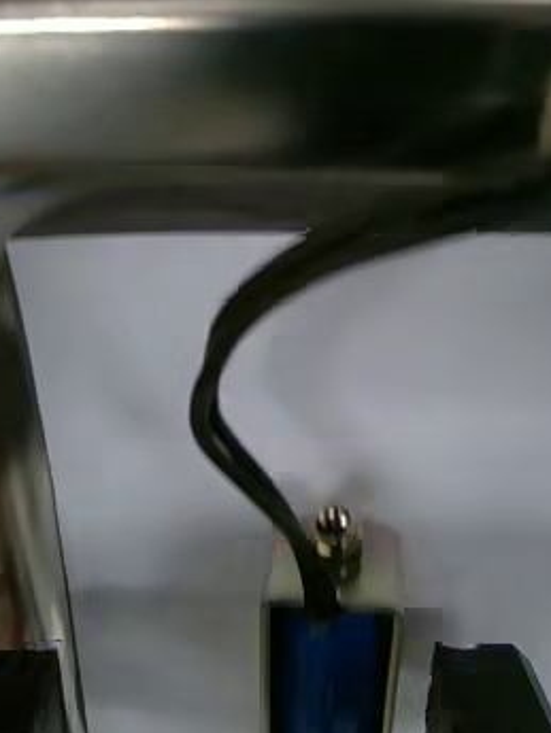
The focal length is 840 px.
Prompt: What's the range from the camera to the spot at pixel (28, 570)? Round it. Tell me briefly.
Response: From the lens, the spot at pixel (28, 570) is about 11 cm away.

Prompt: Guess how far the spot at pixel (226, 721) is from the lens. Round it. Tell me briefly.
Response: Measured from the camera, the spot at pixel (226, 721) is 12 cm away.

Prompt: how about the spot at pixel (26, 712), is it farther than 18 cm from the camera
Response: No

